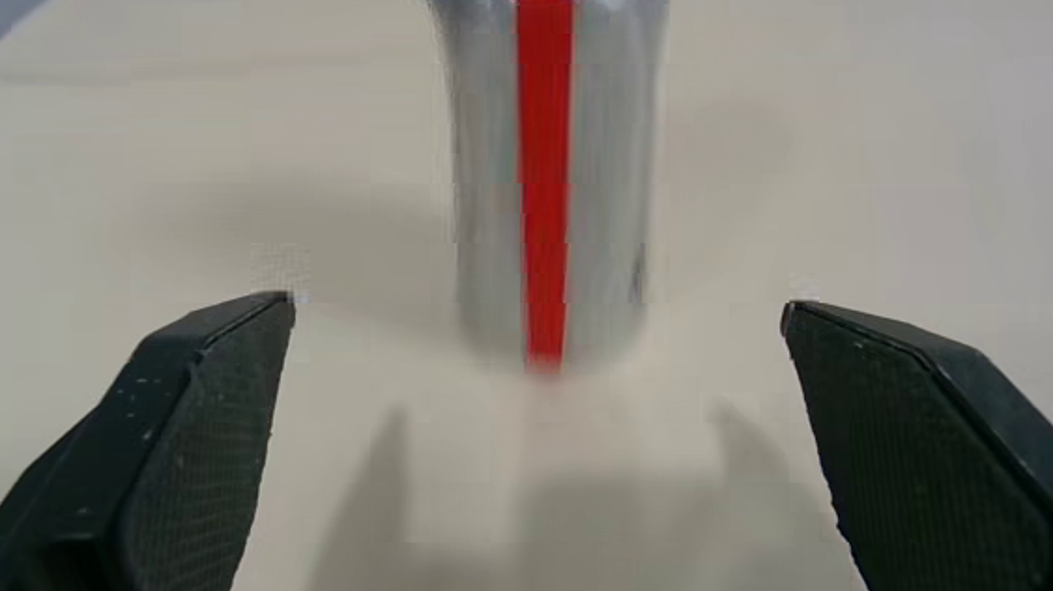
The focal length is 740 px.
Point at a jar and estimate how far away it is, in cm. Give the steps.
Position in the image: (547, 182)
Edges: (450, 100), (654, 104)
Apparent size = sqrt((654 - 450)**2 + (104 - 100)**2) = 204 px
Physical size ~ 4.2 cm
Depth = focal length * physical size / apparent size = 740 * 4.2 / 204 = 15.2 cm
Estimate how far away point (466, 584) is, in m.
0.140
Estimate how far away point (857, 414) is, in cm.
8.4
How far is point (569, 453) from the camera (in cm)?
16.1
